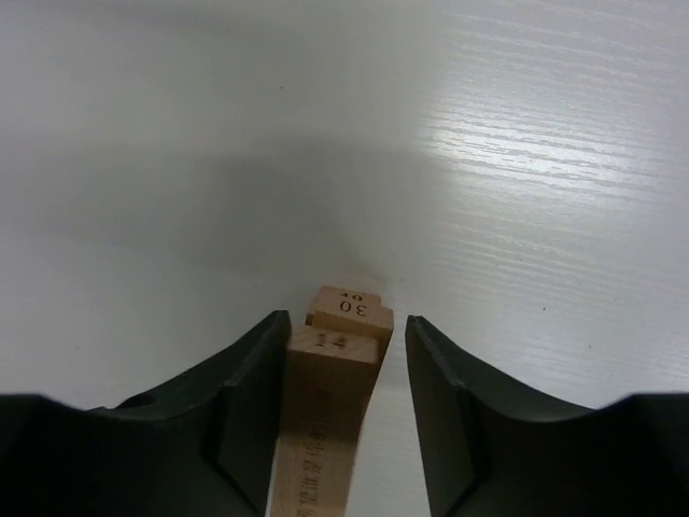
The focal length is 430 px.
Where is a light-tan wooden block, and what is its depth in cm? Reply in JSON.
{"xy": [331, 363], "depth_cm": 11.6}
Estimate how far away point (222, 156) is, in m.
0.158
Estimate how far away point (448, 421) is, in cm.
8.5
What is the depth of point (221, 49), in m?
0.146
